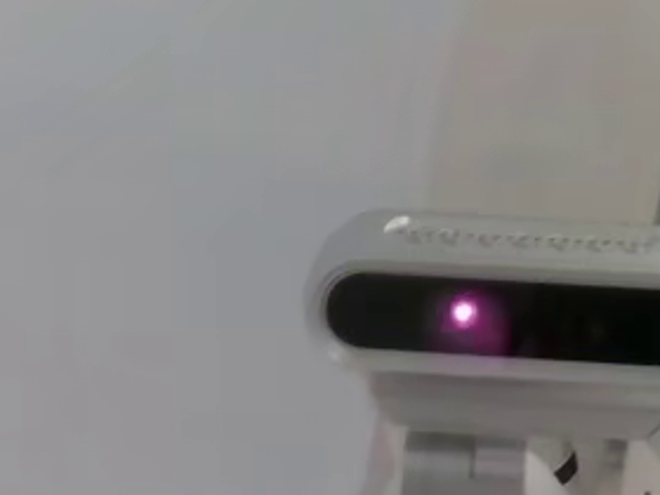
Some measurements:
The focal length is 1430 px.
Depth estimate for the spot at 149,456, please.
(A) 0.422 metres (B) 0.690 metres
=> B
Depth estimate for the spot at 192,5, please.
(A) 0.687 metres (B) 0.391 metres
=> A
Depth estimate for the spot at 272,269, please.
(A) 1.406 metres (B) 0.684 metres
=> B
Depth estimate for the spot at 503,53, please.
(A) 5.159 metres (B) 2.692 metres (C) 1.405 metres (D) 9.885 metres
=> C
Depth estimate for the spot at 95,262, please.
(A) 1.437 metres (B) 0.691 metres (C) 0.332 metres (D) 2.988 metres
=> B
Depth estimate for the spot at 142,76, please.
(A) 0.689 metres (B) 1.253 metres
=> A
